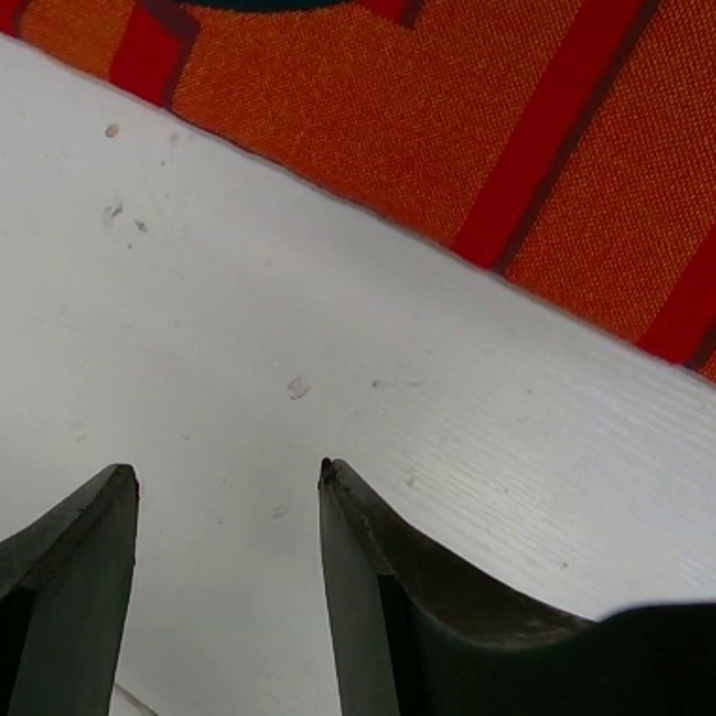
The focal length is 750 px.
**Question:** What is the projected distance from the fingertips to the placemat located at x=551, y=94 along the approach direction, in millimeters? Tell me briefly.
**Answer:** Roughly 94 mm ahead of the tips.

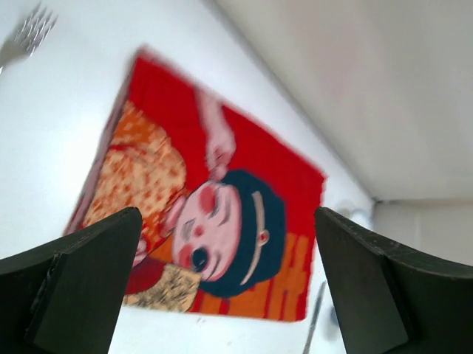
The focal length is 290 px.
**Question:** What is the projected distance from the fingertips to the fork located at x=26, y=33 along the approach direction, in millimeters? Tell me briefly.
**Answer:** Roughly 262 mm ahead of the tips.

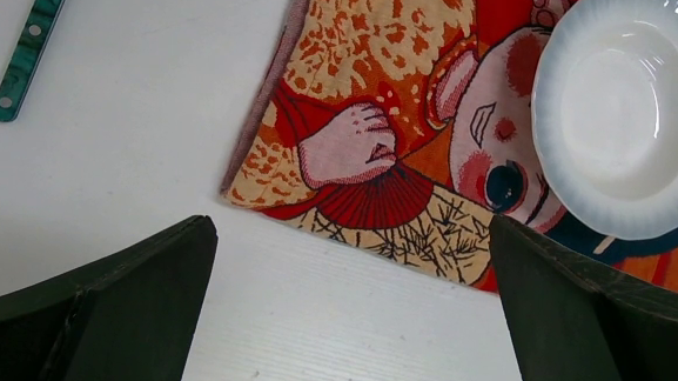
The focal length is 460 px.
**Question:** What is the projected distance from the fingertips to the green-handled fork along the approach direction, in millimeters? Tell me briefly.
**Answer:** Roughly 165 mm ahead of the tips.

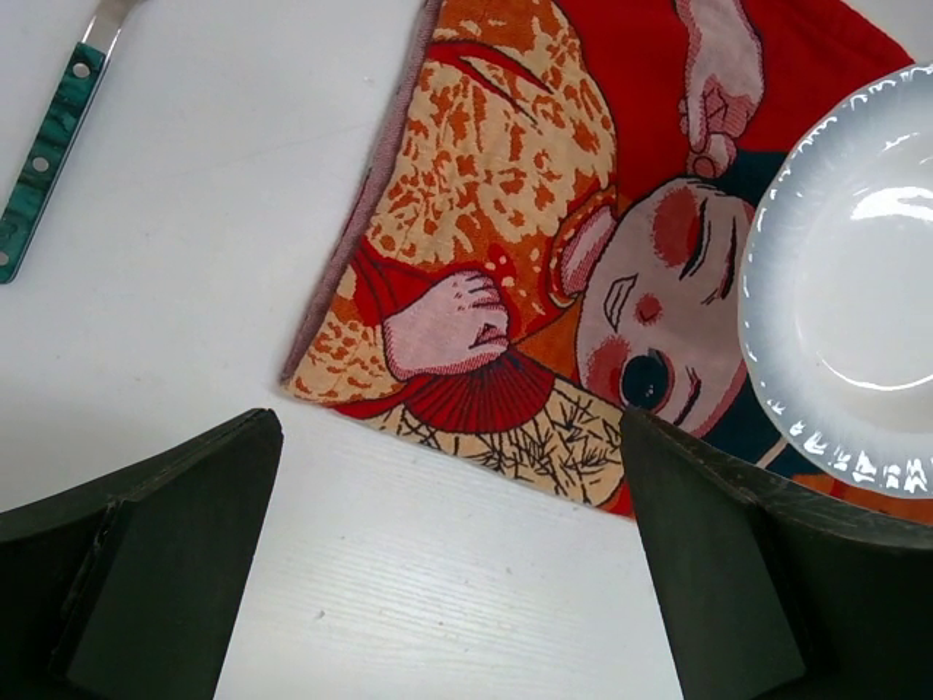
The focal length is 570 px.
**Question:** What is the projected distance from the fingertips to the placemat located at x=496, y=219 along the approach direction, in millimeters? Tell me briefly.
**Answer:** Roughly 176 mm ahead of the tips.

